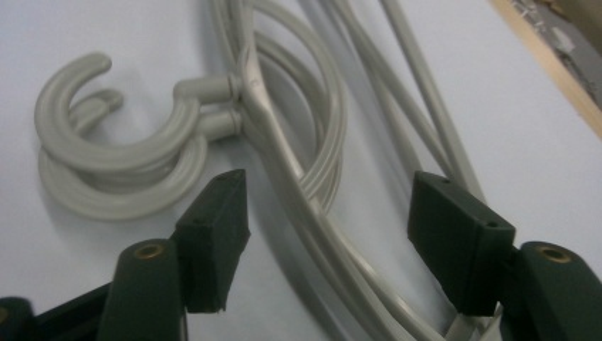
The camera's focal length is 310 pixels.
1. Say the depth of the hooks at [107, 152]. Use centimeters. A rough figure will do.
13 centimeters
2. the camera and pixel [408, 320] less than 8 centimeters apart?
no
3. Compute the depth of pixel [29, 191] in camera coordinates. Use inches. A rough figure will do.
5 inches
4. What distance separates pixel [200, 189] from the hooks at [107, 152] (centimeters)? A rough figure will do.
4 centimeters
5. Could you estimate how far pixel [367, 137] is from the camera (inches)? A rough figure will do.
8 inches
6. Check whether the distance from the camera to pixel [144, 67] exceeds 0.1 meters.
yes
